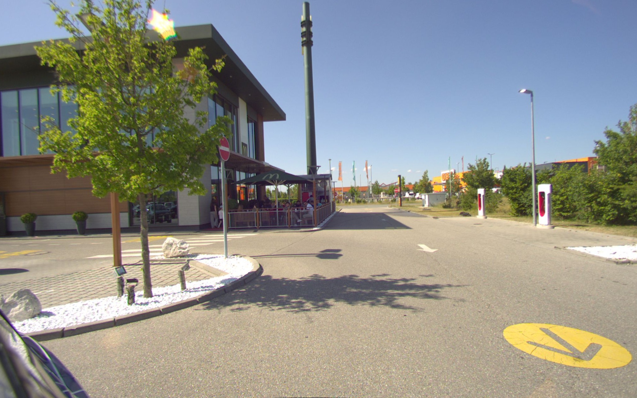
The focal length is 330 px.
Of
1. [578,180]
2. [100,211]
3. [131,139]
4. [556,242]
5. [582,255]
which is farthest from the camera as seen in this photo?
[100,211]

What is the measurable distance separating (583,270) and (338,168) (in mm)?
69986

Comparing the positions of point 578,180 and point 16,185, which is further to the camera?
point 16,185

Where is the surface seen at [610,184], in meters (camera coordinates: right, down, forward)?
(12.11, -0.52, 13.48)

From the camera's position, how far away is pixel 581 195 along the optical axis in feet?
52.4

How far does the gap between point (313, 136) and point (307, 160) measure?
7.87ft

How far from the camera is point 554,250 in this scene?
28.9 feet

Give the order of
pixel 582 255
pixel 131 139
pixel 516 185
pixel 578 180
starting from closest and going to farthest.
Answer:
pixel 131 139 → pixel 582 255 → pixel 578 180 → pixel 516 185

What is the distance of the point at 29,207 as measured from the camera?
59.0 feet

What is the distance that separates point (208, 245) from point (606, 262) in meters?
11.0

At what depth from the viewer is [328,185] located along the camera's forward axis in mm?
27693

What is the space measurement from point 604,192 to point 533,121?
13.5 ft

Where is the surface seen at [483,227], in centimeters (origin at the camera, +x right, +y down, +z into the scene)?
(817, 136, 1590)

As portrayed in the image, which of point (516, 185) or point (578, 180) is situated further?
point (516, 185)

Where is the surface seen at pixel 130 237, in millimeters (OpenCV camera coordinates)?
(-8795, 1854, 15899)

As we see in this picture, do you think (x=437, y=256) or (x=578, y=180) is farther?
(x=578, y=180)

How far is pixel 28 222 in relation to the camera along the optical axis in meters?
17.3

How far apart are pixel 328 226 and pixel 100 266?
11.3m

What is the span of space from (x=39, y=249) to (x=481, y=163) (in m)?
41.6

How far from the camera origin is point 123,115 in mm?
4724

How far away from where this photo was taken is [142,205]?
5.07m

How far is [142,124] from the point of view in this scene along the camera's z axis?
5607mm

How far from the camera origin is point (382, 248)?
31.5ft
